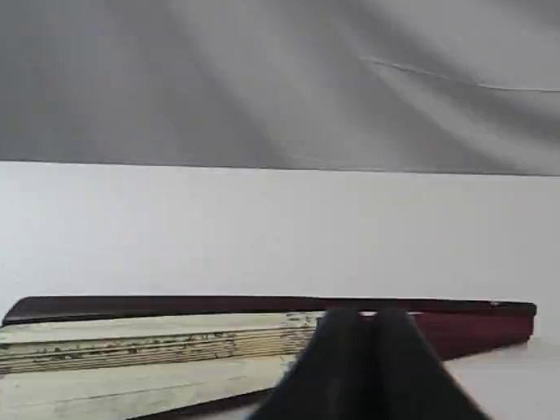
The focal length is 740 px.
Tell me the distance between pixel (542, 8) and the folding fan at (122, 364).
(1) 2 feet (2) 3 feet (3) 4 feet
3
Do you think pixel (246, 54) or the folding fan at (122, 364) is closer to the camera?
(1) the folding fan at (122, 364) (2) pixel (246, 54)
1
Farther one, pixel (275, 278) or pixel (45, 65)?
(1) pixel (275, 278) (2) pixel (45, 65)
2
